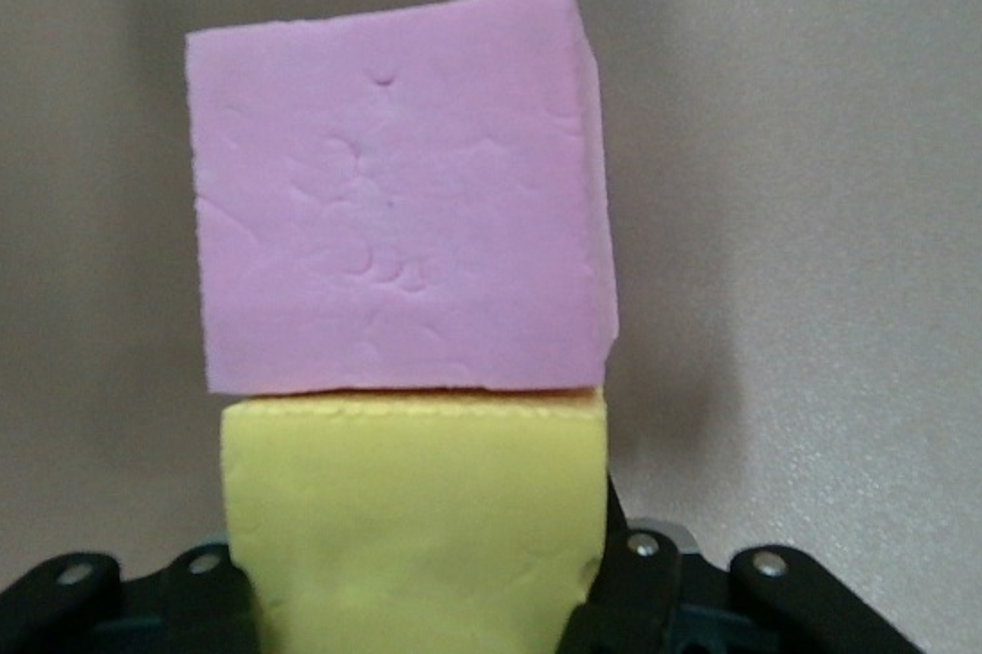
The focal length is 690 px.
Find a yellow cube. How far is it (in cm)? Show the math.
Position in the image: (413, 526)
Endpoints: (227, 522), (606, 522)
Span in pixels = 606 - 227 = 379 px
Physical span ≈ 5.5 cm
Depth = focal length × physical span / span in pixels = 690 × 5.5 / 379 = 10.0 cm
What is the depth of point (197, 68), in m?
0.11
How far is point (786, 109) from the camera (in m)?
0.15
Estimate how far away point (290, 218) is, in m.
0.11
